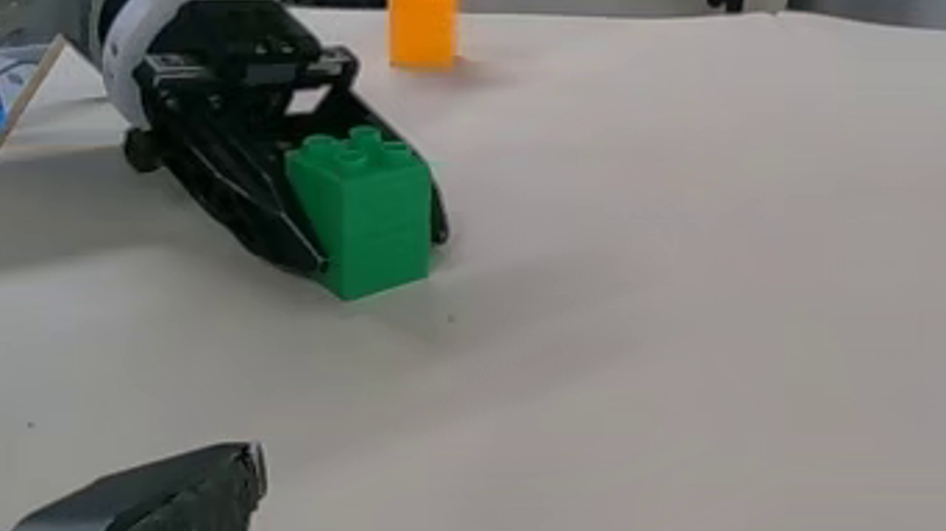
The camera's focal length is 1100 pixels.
The width of the green cube at pixel (363,187) is 0.037 m.
Given the orange block at pixel (424,1) and the green cube at pixel (363,187), the farther one from the lens is the orange block.
